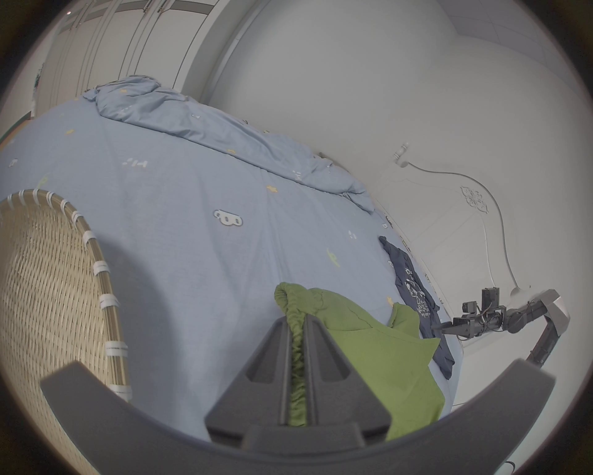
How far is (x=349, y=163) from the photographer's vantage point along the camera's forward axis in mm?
1691

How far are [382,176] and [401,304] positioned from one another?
116.4cm

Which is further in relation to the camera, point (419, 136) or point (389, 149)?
point (389, 149)

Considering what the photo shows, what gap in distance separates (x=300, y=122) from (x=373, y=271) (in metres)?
1.420

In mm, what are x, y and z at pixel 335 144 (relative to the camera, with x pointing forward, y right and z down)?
(1496, 397, -961)

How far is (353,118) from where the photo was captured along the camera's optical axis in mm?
1299

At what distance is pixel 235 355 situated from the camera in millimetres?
139

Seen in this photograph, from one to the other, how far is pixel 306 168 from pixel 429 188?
36.02 inches

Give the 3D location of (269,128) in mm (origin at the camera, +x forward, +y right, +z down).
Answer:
(1247, -246, -972)

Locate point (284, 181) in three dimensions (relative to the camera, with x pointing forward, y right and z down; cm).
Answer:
(50.4, -4.2, -18.2)

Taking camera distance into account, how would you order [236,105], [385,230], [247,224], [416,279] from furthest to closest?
[236,105] → [385,230] → [416,279] → [247,224]

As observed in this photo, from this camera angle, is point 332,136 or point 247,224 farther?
point 332,136

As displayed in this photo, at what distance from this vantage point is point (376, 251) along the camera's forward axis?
562 mm

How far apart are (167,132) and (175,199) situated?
0.290 meters

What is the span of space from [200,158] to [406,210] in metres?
1.224

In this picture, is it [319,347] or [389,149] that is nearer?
[319,347]

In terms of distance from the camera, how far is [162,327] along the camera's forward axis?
4.51 inches

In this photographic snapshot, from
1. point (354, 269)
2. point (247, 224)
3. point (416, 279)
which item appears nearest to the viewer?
point (247, 224)

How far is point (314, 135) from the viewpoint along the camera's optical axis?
1383mm

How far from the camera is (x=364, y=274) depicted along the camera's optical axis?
0.401 meters

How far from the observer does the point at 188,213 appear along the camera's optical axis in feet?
0.718

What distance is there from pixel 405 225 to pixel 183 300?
4.059 ft

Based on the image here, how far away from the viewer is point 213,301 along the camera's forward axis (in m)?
0.164
